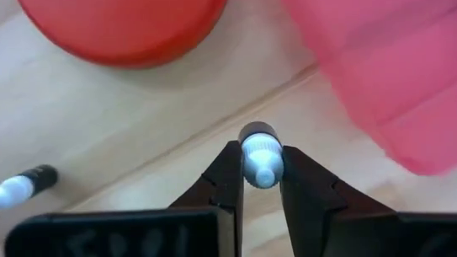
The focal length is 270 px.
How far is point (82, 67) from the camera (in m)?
0.204
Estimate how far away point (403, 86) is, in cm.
19.6
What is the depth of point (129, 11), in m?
0.172
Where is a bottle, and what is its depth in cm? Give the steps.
Pixel: (36, 179)
Edges: (13, 177), (24, 200)
Size in pixels = √((24 − 13)² + (200 − 177)²) = 25 px
Actual size ≈ 1.8 cm
Distance = focal length × actual size ÷ size in pixels = 270 × 1.8 ÷ 25 = 19.4 cm
